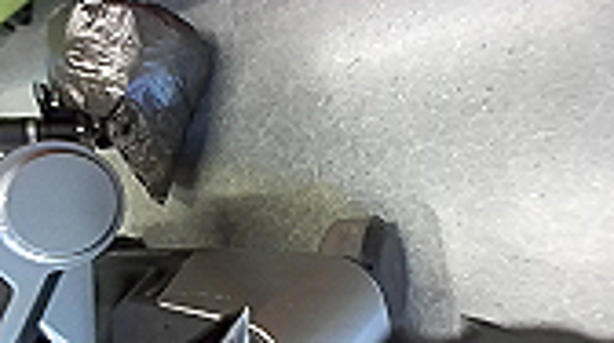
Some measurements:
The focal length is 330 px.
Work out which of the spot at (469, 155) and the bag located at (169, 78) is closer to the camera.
The spot at (469, 155)
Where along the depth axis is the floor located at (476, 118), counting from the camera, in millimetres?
About 377 mm
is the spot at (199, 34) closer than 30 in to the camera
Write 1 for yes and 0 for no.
1
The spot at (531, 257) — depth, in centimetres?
About 36.5 cm
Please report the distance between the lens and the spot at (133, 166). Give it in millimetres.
About 542 mm
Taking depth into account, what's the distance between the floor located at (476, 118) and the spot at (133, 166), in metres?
About 0.509 m
